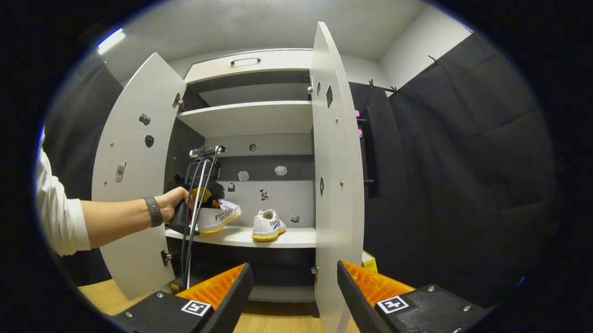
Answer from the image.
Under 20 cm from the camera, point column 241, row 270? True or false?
True.
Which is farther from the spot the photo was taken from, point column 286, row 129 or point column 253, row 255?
point column 286, row 129
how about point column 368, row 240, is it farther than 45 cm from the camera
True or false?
True.
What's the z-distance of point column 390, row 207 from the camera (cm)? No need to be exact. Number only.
81
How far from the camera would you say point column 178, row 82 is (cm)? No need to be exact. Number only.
47
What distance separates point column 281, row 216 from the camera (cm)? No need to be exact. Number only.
70
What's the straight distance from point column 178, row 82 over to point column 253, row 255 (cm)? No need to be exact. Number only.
83
